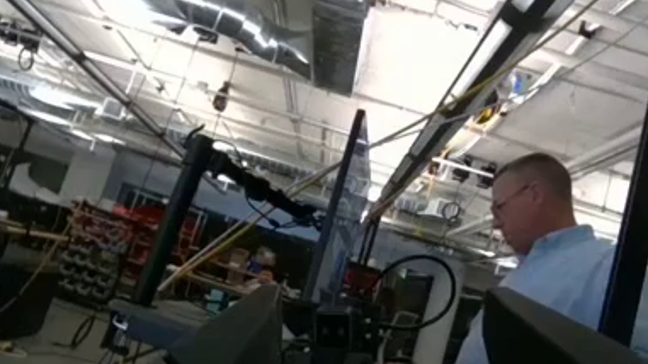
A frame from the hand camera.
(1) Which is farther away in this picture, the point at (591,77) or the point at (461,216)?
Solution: the point at (461,216)
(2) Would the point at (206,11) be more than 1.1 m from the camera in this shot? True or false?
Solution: true
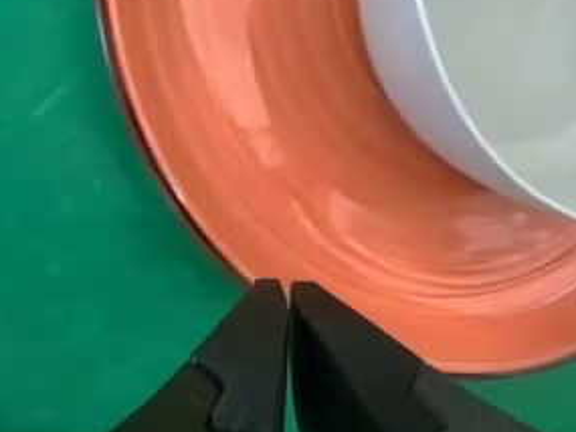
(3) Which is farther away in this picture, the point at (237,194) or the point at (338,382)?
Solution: the point at (237,194)
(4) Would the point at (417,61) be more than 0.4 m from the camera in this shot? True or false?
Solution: false
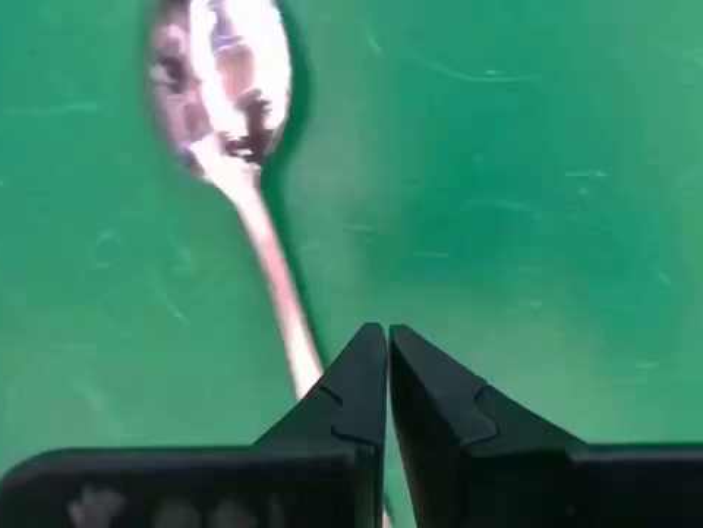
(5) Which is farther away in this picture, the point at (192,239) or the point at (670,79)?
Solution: the point at (192,239)
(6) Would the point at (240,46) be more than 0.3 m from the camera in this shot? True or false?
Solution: false
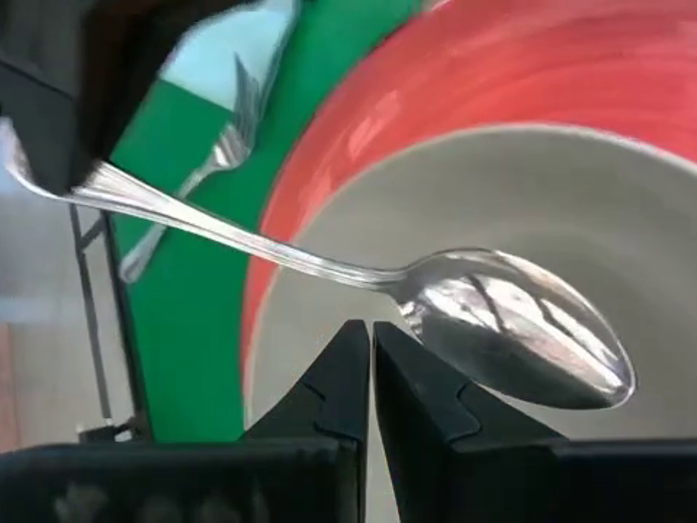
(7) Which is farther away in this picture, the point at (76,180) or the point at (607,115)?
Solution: the point at (607,115)
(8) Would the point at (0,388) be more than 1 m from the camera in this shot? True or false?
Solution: true
